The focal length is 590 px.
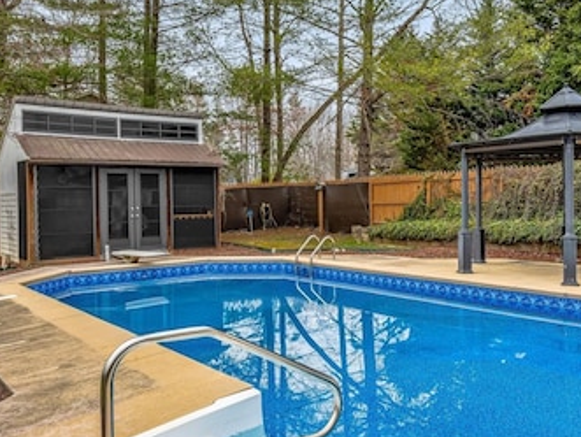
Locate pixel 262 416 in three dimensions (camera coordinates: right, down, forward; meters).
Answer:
(-0.18, 1.43, 4.38)

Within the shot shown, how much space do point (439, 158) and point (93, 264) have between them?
9.97 m

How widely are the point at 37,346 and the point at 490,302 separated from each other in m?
5.58

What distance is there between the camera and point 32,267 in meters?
12.3

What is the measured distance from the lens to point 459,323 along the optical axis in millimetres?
7334

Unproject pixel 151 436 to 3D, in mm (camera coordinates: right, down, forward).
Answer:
(-736, 1191, 3427)

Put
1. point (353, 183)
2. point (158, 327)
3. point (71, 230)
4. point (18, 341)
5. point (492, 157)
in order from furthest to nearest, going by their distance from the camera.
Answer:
1. point (353, 183)
2. point (71, 230)
3. point (492, 157)
4. point (158, 327)
5. point (18, 341)

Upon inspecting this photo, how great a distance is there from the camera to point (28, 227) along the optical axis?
12.9 metres

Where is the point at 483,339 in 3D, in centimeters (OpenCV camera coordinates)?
(222, 139, 652)

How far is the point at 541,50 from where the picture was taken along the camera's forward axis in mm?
14560

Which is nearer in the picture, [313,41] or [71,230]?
[71,230]

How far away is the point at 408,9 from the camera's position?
15349 mm

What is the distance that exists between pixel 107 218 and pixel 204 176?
2.43 meters

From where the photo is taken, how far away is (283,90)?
17137 millimetres

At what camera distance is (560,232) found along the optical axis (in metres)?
11.1

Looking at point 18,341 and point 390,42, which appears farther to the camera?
point 390,42

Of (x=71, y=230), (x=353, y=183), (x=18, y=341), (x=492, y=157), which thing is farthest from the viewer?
(x=353, y=183)

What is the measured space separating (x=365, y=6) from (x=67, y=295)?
9.89 m

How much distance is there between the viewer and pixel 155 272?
39.3 feet

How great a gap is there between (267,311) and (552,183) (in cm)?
688

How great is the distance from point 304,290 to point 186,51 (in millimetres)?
9827

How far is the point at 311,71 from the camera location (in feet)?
54.9

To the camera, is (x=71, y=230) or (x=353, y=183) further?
(x=353, y=183)
